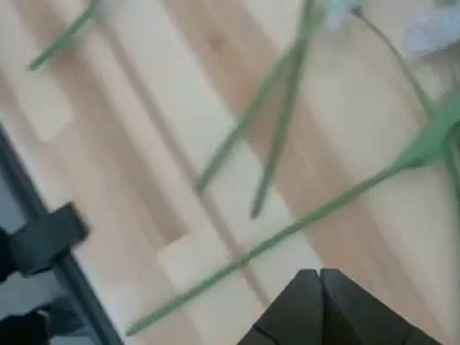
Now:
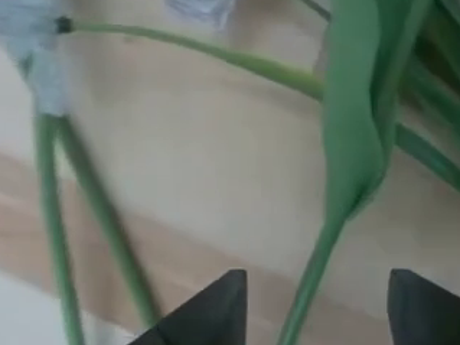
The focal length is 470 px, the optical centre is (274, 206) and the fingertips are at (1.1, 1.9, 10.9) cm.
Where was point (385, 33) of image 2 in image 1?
out of view
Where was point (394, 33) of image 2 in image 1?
out of view
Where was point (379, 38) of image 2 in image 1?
out of view
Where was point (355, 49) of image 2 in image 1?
[456, 103]
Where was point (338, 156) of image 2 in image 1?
[416, 145]
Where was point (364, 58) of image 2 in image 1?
[458, 114]
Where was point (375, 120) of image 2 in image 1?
[443, 140]
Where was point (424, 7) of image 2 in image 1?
out of view
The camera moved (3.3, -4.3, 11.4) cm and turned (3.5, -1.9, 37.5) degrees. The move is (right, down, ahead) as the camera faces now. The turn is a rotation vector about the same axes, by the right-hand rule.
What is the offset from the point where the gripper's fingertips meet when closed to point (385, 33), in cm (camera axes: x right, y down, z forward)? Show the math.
In image 1: out of view, so can't triangulate
Depth by eye ≈ 9.9 cm
Right of the camera = (x − centre x) × depth / focal length = (385 − 274) × 9.9 / 470 = 2.3 cm
Down from the camera = (y − centre y) × depth / focal length = (33 − 206) × 9.9 / 470 = -3.6 cm
Offset = (right, down, depth) − fingertips = (2.3, -3.6, 9.9) − (1.1, 1.9, 10.9) = (1.2, -5.5, -1.0) cm
If I closed now, would that point be between the fingertips? no
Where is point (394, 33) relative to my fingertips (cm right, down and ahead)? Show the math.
In image 1: out of view, so can't triangulate
Depth by eye ≈ 9.9 cm
Right of the camera = (x − centre x) × depth / focal length = (394 − 274) × 9.9 / 470 = 2.5 cm
Down from the camera = (y − centre y) × depth / focal length = (33 − 206) × 9.9 / 470 = -3.6 cm
Offset = (right, down, depth) − fingertips = (2.5, -3.6, 9.9) − (1.1, 1.9, 10.9) = (1.4, -5.5, -1.0) cm
If I closed now, would that point be between the fingertips? no
